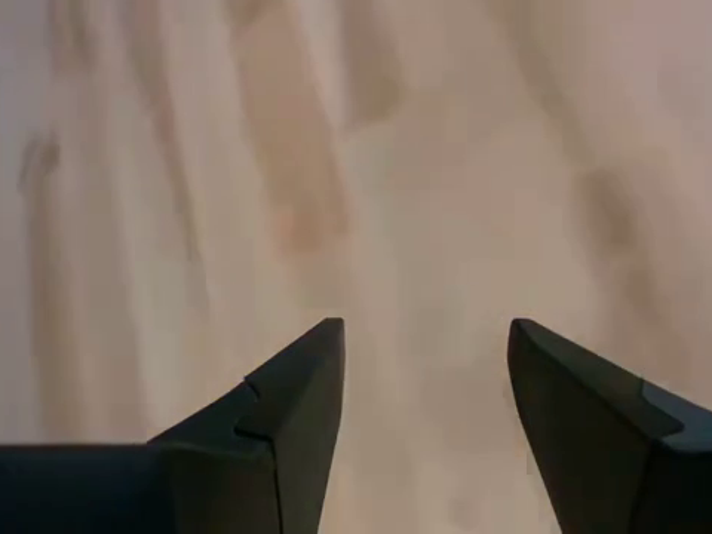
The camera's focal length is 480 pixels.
Q: Which is closer to where the photo was taken from, point (451, 313) or point (175, 111)?
A: point (451, 313)
Q: Which one's further back, point (643, 272) or point (374, 508)?
A: point (374, 508)
Q: For this image, determine the depth of point (438, 284). Give it in inches. Leave out the unit.
A: 8.0
Q: I'd like to know how much farther point (128, 429) is than point (472, 479) from where the camera is. Give it in inches. Leave out the unit.
A: 2.9
